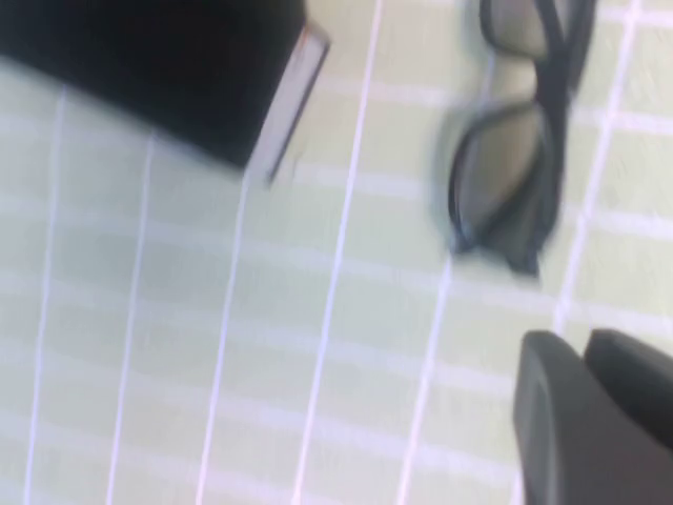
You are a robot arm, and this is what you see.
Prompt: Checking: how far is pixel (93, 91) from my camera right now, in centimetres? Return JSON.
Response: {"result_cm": 25.9}

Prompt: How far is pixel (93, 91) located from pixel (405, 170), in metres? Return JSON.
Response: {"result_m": 0.132}

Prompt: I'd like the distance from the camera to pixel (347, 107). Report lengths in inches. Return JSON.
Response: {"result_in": 10.8}

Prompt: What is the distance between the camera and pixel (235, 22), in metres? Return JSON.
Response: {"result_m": 0.240}

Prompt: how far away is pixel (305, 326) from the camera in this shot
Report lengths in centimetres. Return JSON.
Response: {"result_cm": 29.3}

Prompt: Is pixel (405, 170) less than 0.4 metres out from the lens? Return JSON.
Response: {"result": true}

